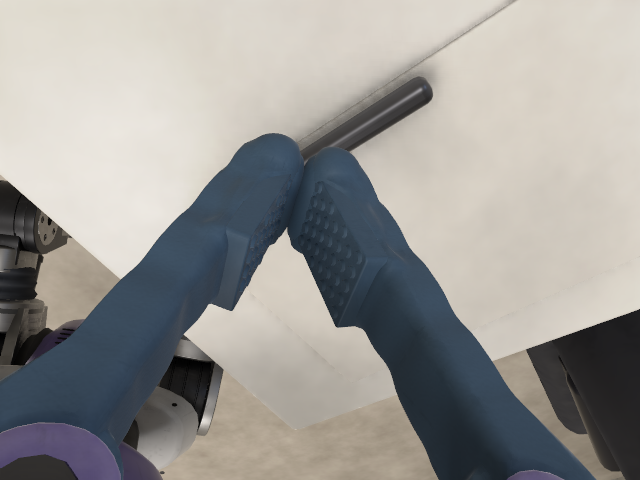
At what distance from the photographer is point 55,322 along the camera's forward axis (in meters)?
1.492

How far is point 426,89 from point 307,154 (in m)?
0.073

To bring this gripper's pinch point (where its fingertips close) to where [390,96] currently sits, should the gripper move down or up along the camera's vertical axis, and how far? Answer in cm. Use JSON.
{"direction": "up", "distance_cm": 6.2}

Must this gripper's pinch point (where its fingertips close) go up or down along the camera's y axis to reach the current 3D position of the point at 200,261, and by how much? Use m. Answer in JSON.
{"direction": "down", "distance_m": 0.019}

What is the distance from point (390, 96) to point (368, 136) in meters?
0.024

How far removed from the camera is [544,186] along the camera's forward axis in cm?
31.6

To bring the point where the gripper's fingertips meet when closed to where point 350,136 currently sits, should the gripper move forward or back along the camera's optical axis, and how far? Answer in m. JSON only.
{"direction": "forward", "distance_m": 0.136}

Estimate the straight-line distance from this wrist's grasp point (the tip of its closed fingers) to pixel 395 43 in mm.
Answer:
159

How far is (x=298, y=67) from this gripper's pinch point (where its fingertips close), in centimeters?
15.0

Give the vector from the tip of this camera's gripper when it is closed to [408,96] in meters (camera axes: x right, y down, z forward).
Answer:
(0.053, -0.060, 0.124)

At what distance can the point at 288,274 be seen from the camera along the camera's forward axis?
1.156ft

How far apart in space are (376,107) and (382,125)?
0.033 ft

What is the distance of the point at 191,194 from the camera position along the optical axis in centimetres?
31.0

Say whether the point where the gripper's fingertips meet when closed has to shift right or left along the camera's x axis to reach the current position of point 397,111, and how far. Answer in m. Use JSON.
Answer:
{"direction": "right", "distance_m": 0.048}

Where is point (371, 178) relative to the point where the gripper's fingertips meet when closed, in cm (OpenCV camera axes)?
(3.9, -2.3, 17.1)

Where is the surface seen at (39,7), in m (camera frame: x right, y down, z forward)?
(-0.137, -0.113, 0.239)

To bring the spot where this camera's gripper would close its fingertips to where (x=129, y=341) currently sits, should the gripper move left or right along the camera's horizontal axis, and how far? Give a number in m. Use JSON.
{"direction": "left", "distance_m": 0.021}

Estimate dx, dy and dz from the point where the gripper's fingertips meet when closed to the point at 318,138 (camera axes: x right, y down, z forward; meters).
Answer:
(0.006, -0.044, 0.152)

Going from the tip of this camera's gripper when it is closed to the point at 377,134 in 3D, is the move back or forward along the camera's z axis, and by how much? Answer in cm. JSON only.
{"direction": "forward", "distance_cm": 13.8}

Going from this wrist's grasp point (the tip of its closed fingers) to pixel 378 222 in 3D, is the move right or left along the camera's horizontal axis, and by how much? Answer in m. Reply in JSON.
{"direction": "right", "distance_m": 0.020}
